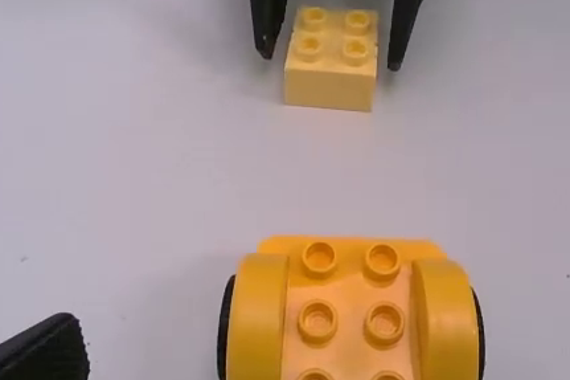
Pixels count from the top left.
the yellow block @ column 377, row 309 along-axis offset from the jaw tips = 0.025m.
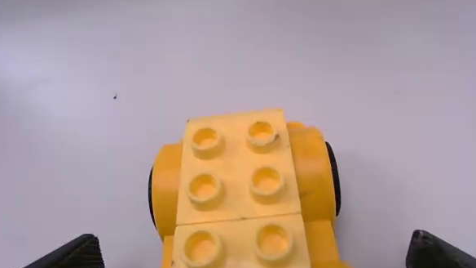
the black wheel @ column 328, row 147 along-axis offset from the jaw tips = 0.023m.
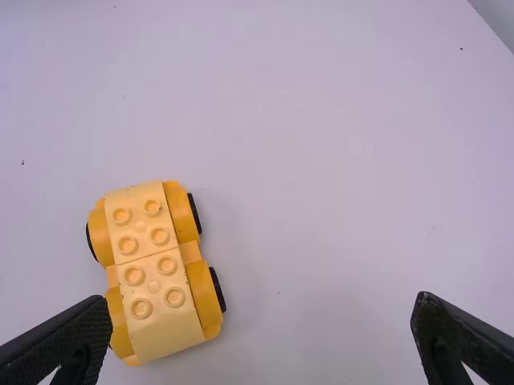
the black wheel @ column 189, row 196 along-axis offset from the jaw tips = 0.101m.
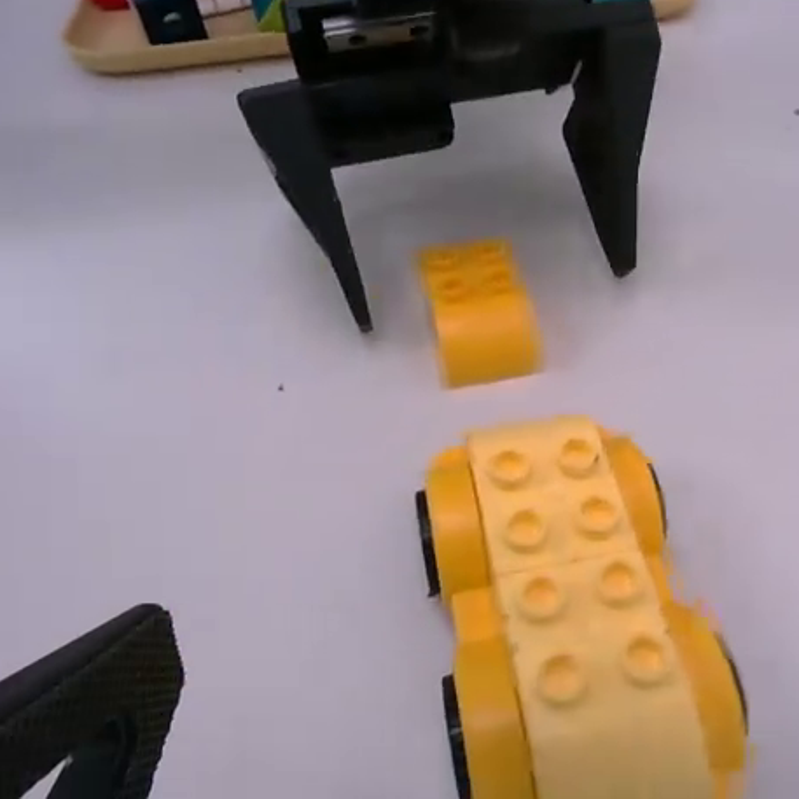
the yellow block @ column 488, row 340 along-axis offset from the jaw tips = 0.137m.
